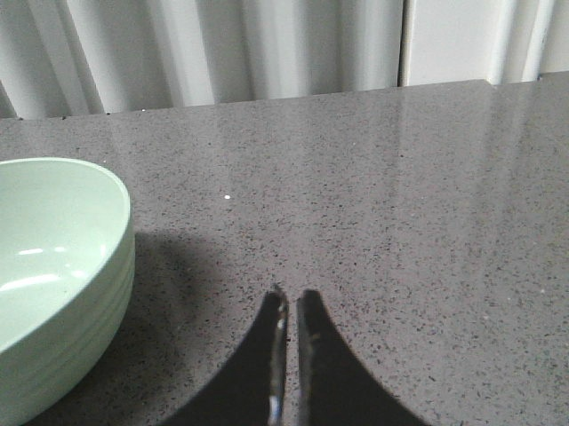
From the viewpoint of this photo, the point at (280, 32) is 23 inches away.
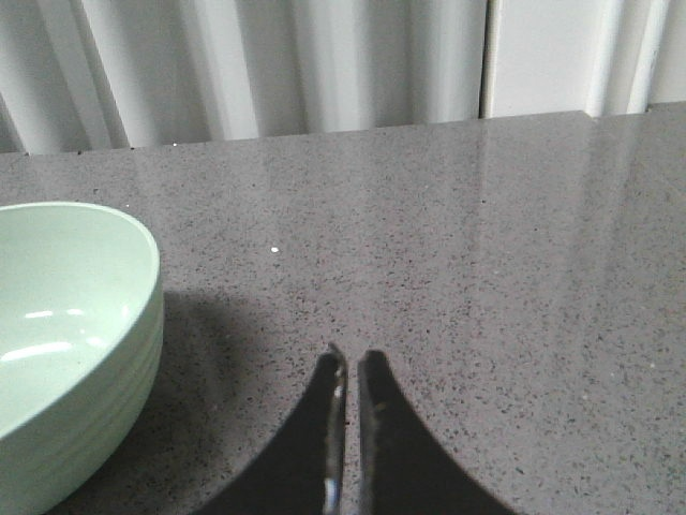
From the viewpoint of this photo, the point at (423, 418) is 11 inches away.
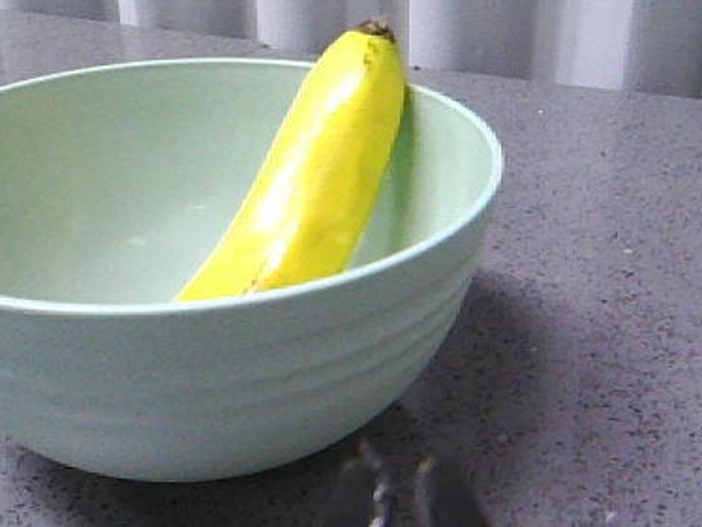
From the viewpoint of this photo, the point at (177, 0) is 31 inches away.
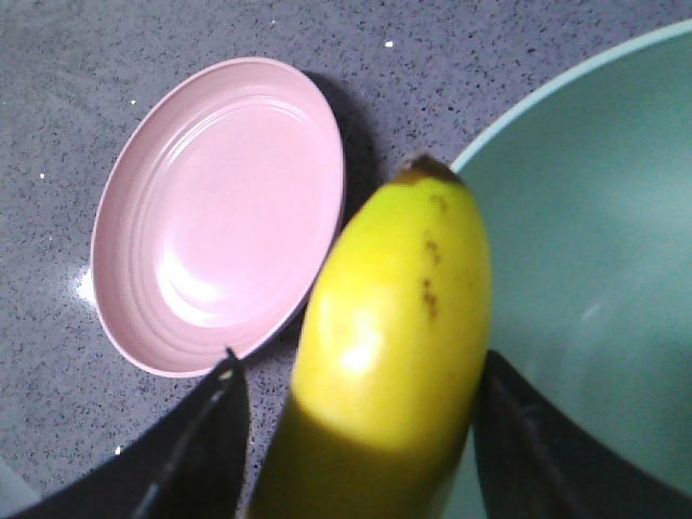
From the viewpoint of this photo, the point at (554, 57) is 10 inches away.
